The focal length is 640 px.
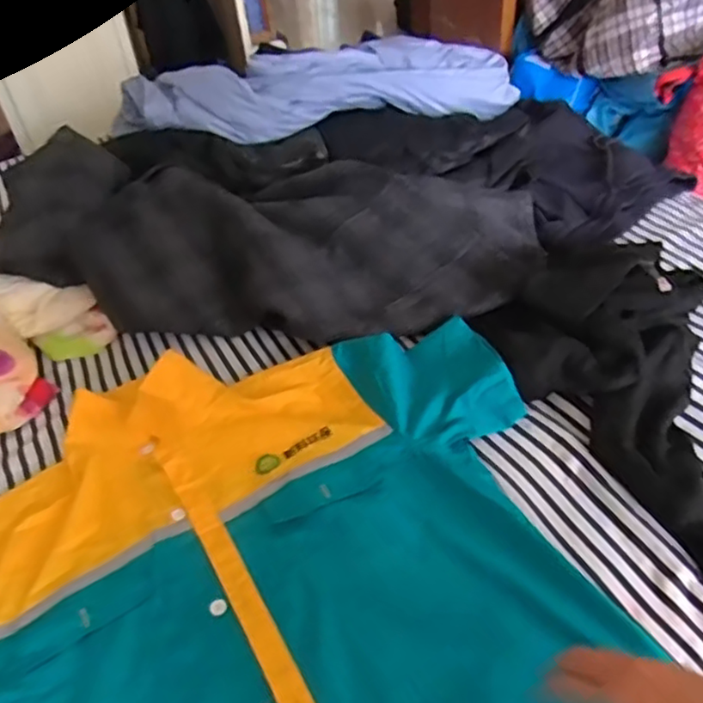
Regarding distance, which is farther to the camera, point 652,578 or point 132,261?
point 132,261

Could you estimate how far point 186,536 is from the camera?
26.23 inches

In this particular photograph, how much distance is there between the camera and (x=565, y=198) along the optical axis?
3.287 ft

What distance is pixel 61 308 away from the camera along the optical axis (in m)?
0.927

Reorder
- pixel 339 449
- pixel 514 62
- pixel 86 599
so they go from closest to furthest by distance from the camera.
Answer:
1. pixel 86 599
2. pixel 339 449
3. pixel 514 62

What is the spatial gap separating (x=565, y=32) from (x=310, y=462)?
70.47 inches

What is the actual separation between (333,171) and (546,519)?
0.631 metres

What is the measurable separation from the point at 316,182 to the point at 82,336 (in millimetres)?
426

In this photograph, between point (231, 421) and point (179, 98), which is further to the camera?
point (179, 98)

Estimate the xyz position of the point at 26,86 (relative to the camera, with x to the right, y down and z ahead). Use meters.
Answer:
(-0.872, -0.711, 1.714)

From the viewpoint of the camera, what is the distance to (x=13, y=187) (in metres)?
0.890

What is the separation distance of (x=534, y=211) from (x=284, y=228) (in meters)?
0.383

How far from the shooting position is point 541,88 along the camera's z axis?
6.365ft

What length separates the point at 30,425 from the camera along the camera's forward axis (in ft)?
2.677

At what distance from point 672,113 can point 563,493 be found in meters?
1.515

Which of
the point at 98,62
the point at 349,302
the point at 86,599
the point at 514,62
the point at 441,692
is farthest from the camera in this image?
the point at 514,62

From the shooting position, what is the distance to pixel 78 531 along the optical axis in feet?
2.273

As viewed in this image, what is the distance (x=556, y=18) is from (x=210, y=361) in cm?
167.5

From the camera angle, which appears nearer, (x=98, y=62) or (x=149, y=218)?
(x=149, y=218)

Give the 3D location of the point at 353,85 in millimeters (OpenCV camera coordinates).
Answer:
(4, -439, 1057)

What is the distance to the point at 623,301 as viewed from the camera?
75.8 centimetres

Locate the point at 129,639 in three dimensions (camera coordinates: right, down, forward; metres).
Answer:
(-0.201, 0.261, 0.579)

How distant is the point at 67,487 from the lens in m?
0.728
